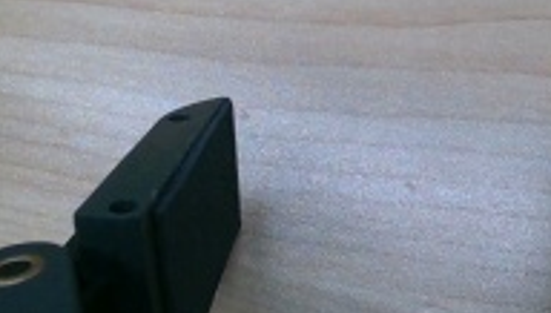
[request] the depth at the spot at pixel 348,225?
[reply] 10.5 centimetres
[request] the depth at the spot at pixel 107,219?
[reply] 6.6 centimetres
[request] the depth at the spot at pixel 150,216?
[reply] 6.7 centimetres
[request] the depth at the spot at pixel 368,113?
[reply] 11.4 centimetres
